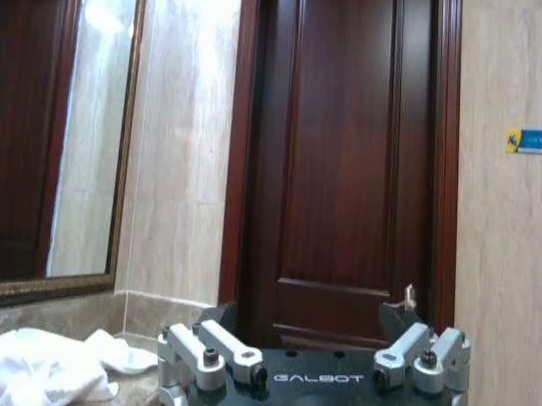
Tell me if the point at (331, 45) is beyond 1.7 feet from the camera. (Y/N) Y
What's the camera's distance to the point at (367, 300)? 3.7 feet
Depth reading at the point at (499, 24)? 3.3 feet
